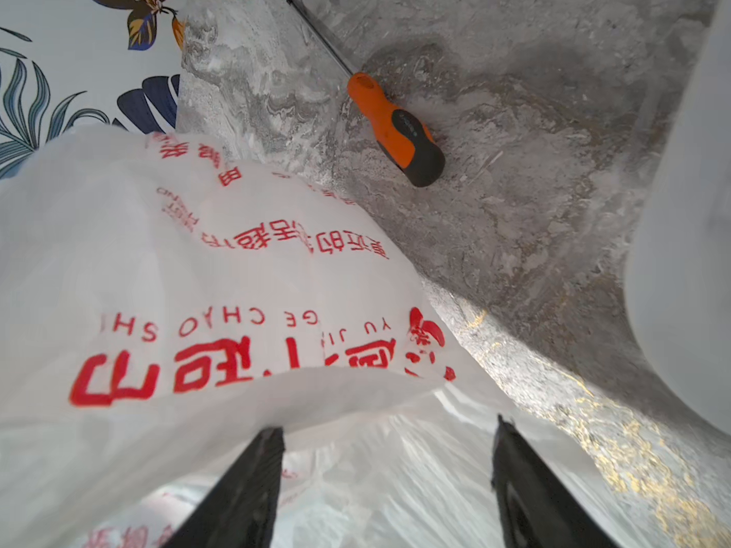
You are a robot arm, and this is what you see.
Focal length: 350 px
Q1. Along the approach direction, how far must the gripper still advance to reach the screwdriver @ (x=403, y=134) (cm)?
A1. 17.9 cm ahead.

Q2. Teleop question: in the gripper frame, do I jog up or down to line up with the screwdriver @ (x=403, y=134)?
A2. You'd move up.

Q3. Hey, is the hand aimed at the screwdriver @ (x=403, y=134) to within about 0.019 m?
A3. no

